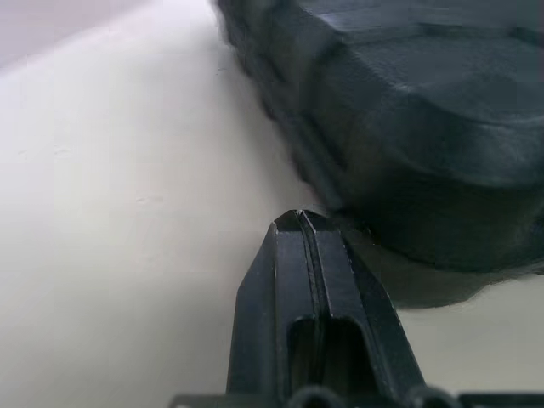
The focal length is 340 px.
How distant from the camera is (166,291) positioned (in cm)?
10.4

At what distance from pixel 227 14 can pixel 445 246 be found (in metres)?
0.181

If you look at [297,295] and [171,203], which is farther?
[171,203]

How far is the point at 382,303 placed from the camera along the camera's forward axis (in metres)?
0.063

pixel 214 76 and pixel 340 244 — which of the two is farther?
pixel 214 76

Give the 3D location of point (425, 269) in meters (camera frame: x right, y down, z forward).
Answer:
(0.037, 0.016, 0.081)

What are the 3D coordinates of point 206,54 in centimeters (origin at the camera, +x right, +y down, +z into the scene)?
(-4.2, -10.0, 22.2)

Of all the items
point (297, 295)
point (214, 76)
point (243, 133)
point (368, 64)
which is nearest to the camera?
point (297, 295)

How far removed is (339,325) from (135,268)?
0.077m

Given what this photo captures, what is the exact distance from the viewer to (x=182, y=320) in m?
0.096

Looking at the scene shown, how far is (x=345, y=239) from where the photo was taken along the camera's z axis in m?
0.074

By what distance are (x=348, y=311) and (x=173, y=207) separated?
0.287 feet

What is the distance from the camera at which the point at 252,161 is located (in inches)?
5.91

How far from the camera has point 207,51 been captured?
22.6cm

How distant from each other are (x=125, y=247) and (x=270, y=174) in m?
0.063

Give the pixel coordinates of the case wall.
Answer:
(408, 144)

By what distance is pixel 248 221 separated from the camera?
124 mm

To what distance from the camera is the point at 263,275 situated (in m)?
0.067
